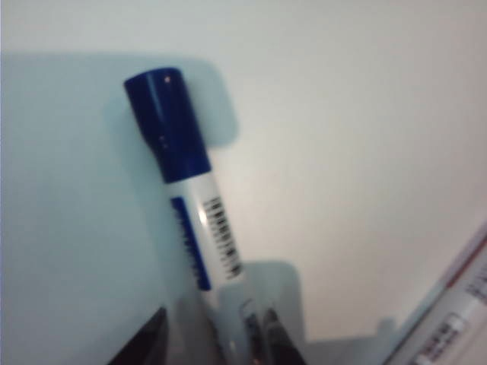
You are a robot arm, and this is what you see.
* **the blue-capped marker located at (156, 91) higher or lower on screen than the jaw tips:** higher
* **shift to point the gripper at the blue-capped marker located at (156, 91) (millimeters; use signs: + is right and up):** [-16, +56]
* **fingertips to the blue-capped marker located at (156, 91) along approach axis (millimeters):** 29
